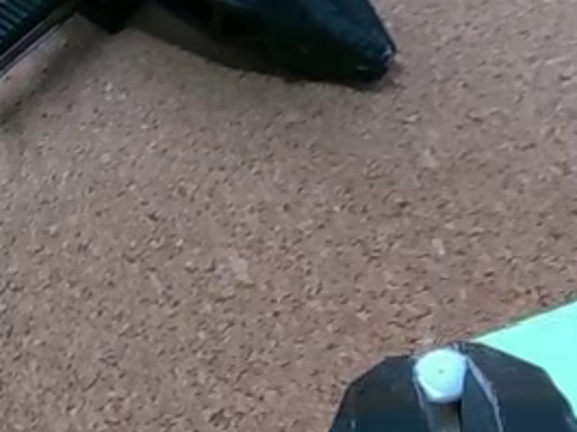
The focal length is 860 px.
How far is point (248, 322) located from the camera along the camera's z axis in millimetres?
168

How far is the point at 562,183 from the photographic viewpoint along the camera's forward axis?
0.182 m

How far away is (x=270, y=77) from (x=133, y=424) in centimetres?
9.9

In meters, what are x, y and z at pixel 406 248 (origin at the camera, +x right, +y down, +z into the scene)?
(0.025, 0.007, 0.176)

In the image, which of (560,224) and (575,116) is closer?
(560,224)

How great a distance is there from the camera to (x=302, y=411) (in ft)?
0.502

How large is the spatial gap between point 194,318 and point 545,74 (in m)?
0.104

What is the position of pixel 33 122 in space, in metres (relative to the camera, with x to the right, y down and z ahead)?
(-0.063, -0.023, 0.219)

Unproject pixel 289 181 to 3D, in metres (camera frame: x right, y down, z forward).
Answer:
(0.000, -0.007, 0.194)

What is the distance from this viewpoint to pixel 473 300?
0.165 metres

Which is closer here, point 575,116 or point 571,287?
point 571,287

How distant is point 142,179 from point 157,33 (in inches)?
2.19

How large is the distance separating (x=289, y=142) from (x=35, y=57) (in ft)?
0.262

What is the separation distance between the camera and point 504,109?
0.201 meters

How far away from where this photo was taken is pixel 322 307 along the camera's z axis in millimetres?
169

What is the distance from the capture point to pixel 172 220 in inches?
7.49

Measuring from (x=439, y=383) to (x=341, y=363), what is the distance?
71 mm

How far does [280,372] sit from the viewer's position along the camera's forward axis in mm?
159

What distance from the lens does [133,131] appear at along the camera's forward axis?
21.2cm

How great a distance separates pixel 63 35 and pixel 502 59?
0.388 feet
